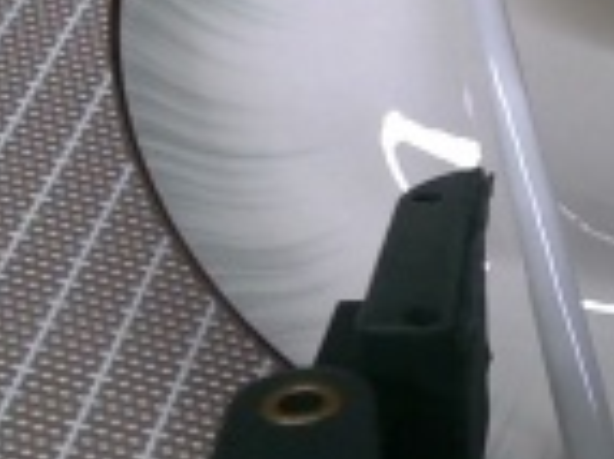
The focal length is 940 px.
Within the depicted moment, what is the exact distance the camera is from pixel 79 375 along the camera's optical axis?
16.7 cm

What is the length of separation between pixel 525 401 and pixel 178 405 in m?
0.058

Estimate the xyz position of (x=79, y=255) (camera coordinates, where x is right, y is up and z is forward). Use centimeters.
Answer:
(-3.8, -0.4, 17.6)

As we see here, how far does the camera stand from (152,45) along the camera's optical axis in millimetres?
158

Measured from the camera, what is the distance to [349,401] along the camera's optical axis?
0.222ft

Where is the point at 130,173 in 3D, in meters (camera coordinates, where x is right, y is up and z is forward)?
(-0.031, 0.010, 0.182)

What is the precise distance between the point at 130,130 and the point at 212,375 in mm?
43

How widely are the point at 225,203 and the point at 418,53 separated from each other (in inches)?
1.96

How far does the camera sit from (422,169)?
16.5 centimetres

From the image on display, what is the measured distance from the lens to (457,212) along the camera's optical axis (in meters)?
0.086

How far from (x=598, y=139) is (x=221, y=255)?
7.0 cm

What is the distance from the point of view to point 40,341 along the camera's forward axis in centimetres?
17.1

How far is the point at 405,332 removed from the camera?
69 mm

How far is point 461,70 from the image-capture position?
0.567 ft

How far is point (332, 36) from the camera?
178mm

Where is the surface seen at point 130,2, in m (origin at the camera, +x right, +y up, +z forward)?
(-0.027, 0.037, 0.159)
